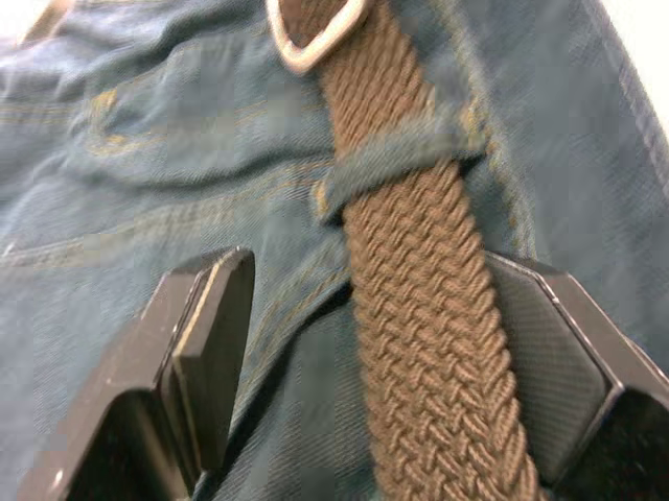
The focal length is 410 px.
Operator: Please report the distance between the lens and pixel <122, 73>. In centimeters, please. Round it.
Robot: 21
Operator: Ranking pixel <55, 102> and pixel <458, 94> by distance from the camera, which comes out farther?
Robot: pixel <55, 102>
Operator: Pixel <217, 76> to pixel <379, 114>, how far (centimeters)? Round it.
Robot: 9
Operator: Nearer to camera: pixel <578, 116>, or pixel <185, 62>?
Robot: pixel <578, 116>
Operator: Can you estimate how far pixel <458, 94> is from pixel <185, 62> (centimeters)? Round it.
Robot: 14
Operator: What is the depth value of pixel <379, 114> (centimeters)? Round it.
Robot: 12
